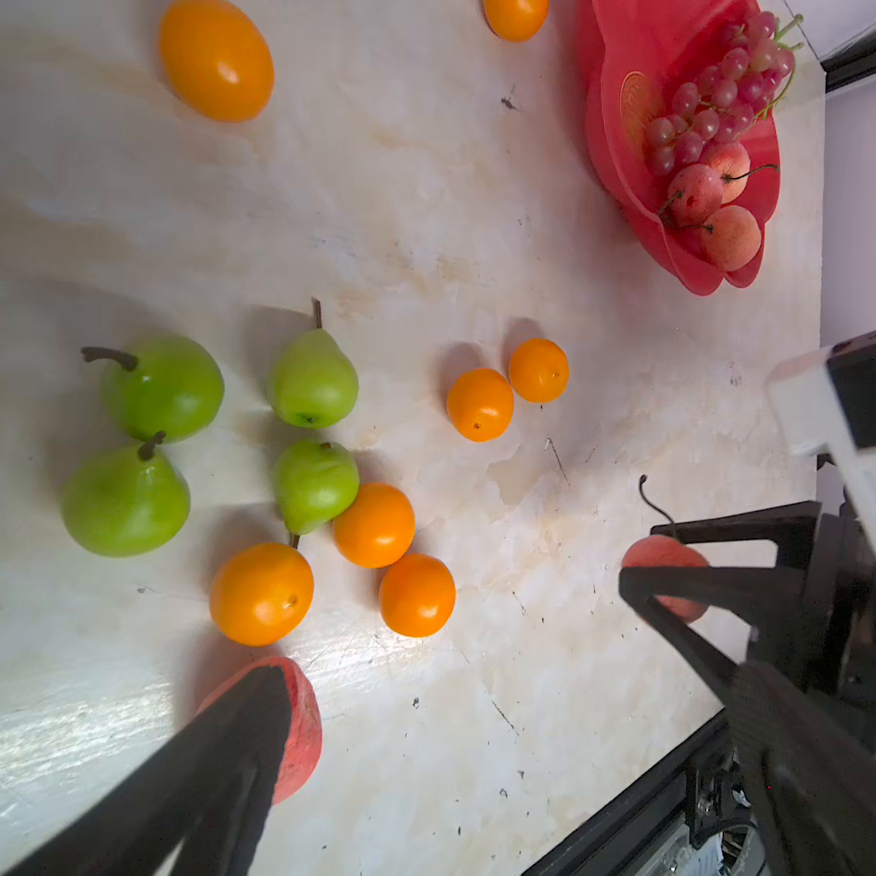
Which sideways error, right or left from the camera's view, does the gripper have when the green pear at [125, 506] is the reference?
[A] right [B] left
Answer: A
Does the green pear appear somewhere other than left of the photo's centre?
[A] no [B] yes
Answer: A
